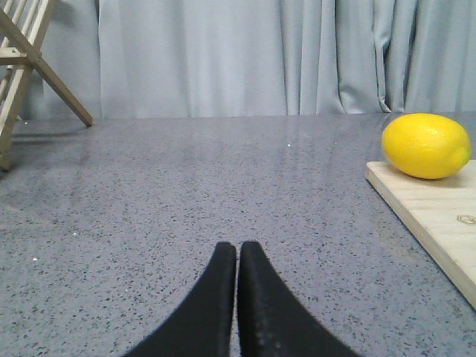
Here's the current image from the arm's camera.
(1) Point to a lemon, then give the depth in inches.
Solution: (427, 145), 13.5 inches
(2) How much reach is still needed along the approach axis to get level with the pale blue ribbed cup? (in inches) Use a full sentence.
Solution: I don't see any pale blue ribbed cup in this image.
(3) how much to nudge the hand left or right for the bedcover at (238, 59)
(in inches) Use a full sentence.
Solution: I can't spot any bedcover.
